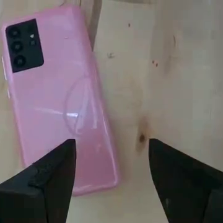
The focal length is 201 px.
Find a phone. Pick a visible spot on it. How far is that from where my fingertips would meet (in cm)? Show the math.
Where the fingertips would meet: at (113, 148), depth ≈ 11.0 cm
Phone: at (59, 99), depth ≈ 15.7 cm
Ahead = object depth - fingertip depth = 15.7 - 11.0 = 4.7 cm
Right of the fingertips ≈ -3.8 cm
Down from the fingertips ≈ -3.0 cm
Distance = sqrt(ahead^2 + right^2 + down^2) = sqrt(4.7^2 + (-3.8)^2 + (-3.0)^2) = 6.7 cm
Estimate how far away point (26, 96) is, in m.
0.16
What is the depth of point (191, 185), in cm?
6.7
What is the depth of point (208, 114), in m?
0.16
